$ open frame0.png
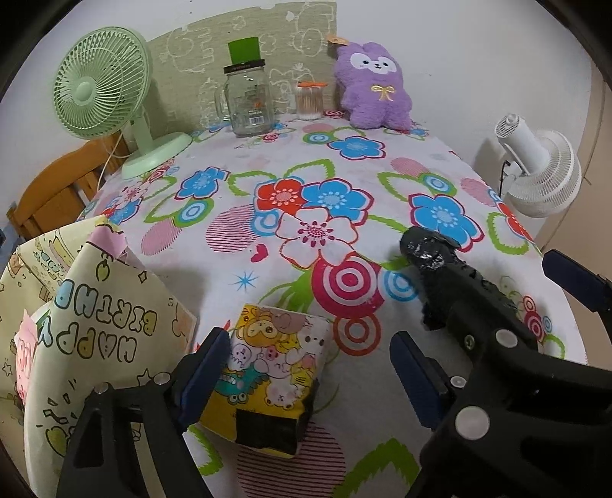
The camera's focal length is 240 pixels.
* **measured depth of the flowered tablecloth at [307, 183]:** 0.241 metres
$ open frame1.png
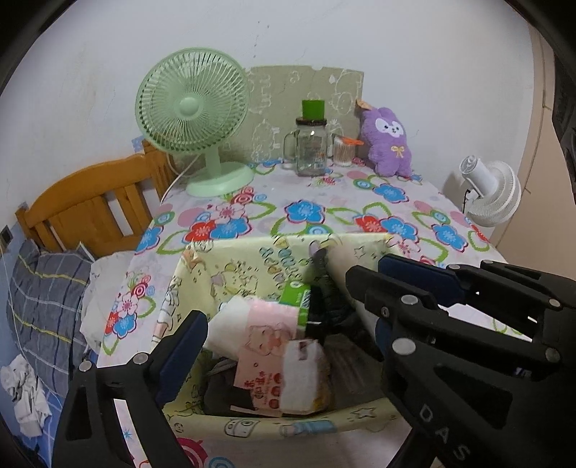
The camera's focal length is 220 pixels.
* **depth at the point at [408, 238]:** 0.339 metres
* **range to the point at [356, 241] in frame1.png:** 0.194 metres
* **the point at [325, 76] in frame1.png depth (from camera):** 0.455 metres
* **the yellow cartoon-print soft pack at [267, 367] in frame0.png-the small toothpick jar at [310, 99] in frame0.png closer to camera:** the yellow cartoon-print soft pack
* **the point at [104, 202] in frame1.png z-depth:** 0.545 metres
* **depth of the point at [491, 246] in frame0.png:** 0.172 metres
